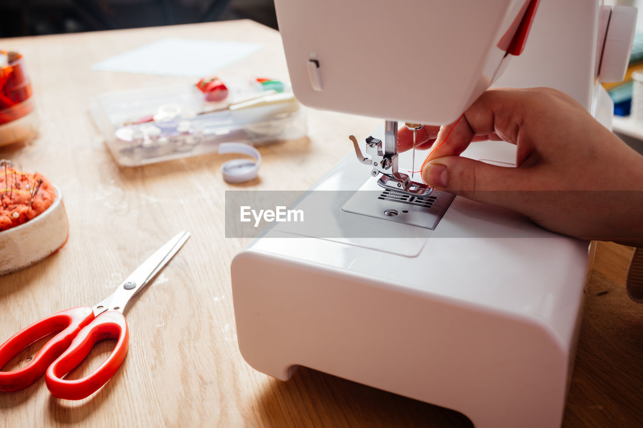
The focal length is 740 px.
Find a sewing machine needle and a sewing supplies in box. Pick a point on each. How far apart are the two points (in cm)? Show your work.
Sewing machine needle: at (413, 153), depth ≈ 46.3 cm
Sewing supplies in box: at (197, 118), depth ≈ 68.2 cm
Gap across the image ≈ 18.0 cm
Depth gap = 68.2 − 46.3 = 21.9 cm
Total distance = √(gap across the image² + depth gap²) = √(18.0² + 21.9²) = 28.3 cm
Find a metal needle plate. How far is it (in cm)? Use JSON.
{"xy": [399, 205], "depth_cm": 43.0}
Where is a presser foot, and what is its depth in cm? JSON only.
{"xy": [404, 185], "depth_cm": 44.0}
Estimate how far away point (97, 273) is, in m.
0.506
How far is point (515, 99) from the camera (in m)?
0.412
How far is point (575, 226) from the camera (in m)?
0.398
